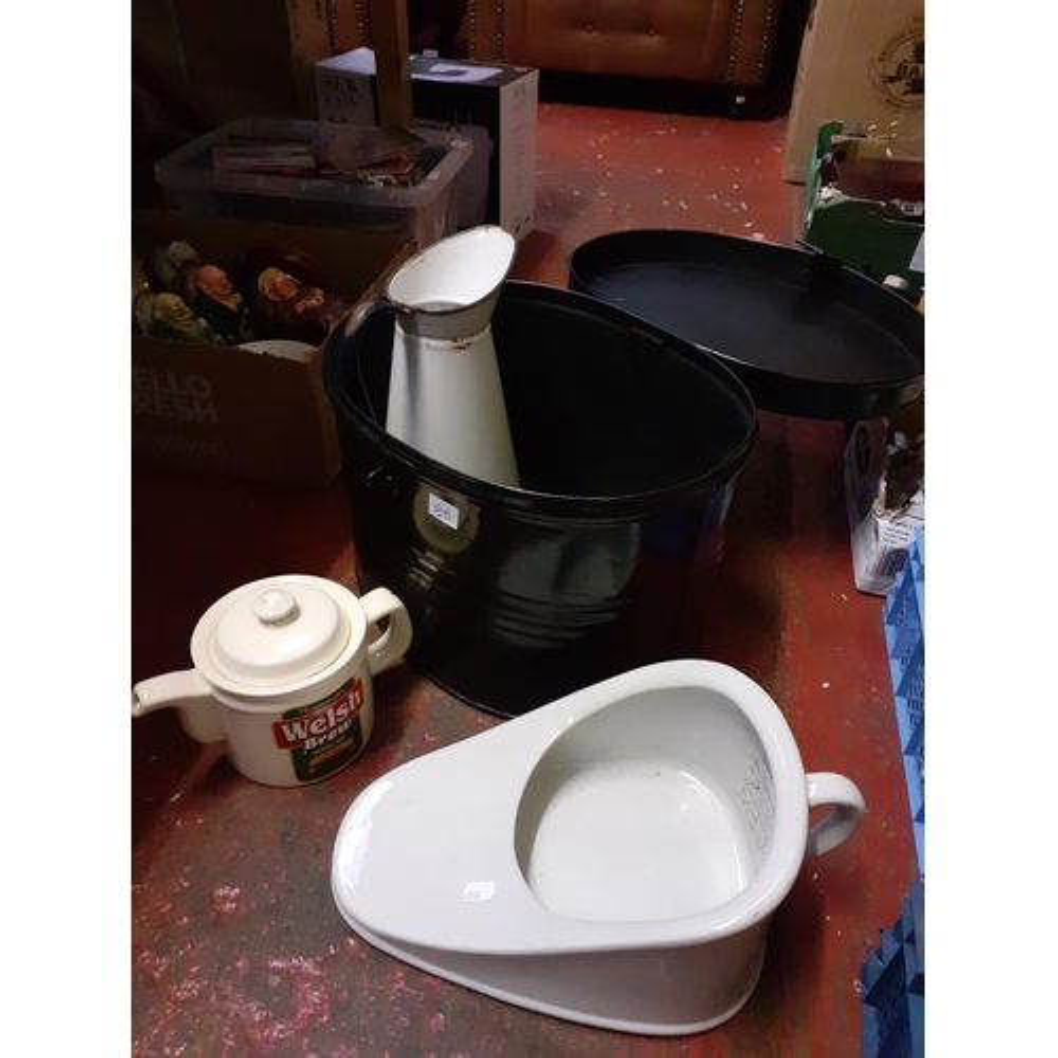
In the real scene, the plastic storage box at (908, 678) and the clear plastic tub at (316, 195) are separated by 107 cm, point to point.
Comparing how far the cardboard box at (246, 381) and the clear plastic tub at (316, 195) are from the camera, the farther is the clear plastic tub.
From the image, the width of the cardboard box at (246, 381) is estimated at 34 cm.
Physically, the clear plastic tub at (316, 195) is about 44 cm in length.
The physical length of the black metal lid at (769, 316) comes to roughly 47 cm.
